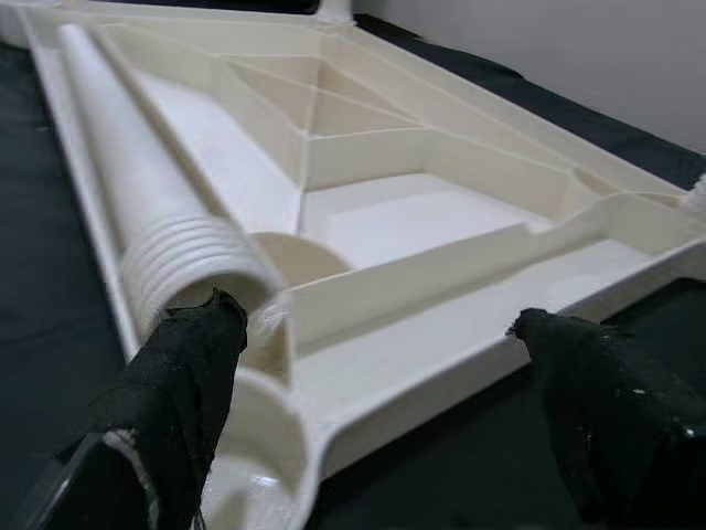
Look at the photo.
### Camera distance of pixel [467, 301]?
around 21.9 centimetres

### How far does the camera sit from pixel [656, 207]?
around 27.7 centimetres

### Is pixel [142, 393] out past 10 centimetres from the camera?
no

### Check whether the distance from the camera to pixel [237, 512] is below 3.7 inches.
no

